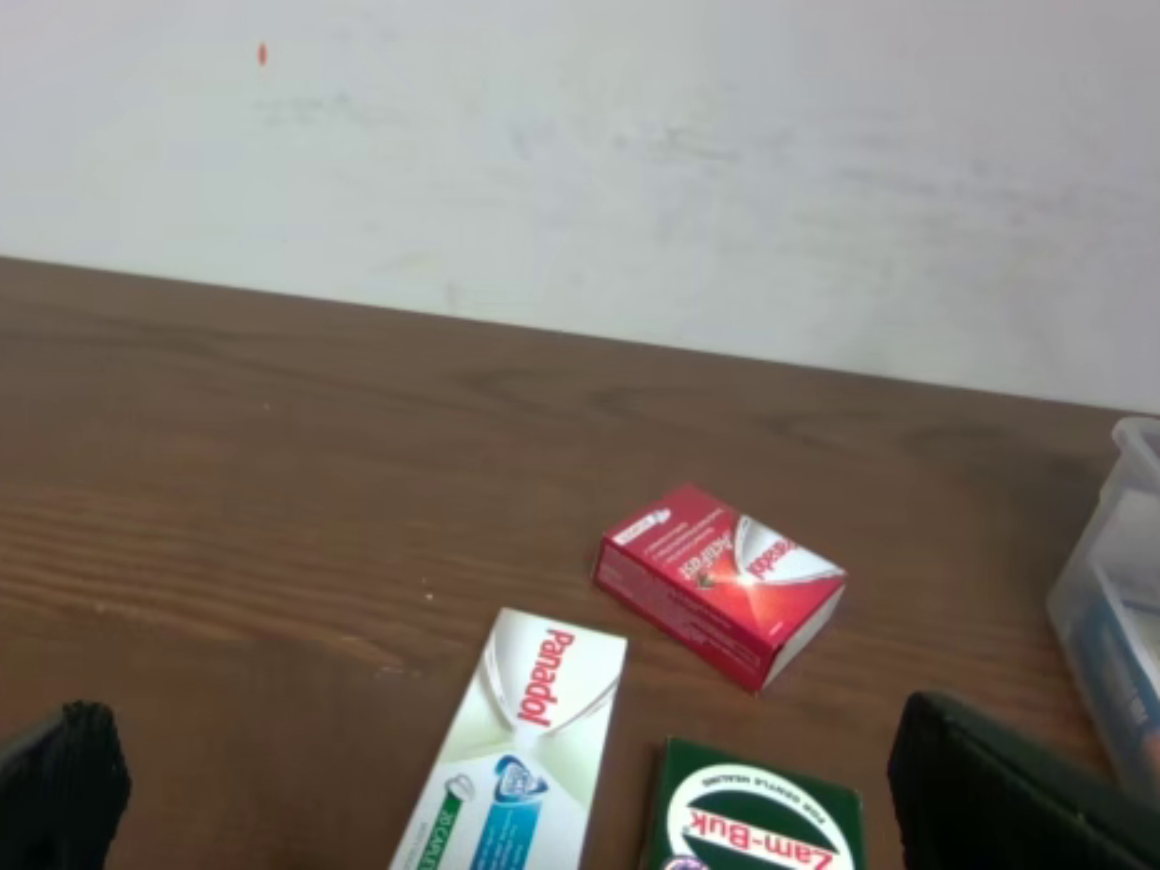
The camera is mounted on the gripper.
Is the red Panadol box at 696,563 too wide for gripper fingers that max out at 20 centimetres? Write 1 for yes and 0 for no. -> 0
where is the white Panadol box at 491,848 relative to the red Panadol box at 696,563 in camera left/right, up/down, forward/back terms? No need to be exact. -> 9 centimetres left / 7 centimetres down / 12 centimetres back.
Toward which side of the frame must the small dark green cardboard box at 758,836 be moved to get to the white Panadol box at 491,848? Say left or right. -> Left.
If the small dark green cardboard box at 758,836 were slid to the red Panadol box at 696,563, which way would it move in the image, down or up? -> Up.
